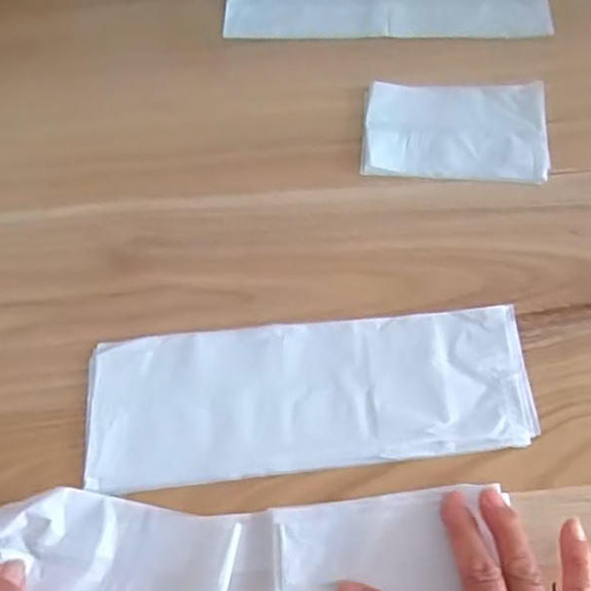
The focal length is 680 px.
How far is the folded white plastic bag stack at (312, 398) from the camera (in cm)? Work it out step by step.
Edges: (85, 421), (525, 370)
True span ≈ 26.1 cm
Apparent span = √((525 − 85)² + (421 − 370)²) = 443 px
Depth = focal length × true span ÷ apparent span = 680 × 26.1 ÷ 443 = 40.1 cm
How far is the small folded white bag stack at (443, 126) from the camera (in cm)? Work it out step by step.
Edges: (363, 132), (546, 132)
True span ≈ 12.9 cm
Apparent span = 546 − 363 = 183 px
Depth = focal length × true span ÷ apparent span = 680 × 12.9 ÷ 183 = 47.9 cm
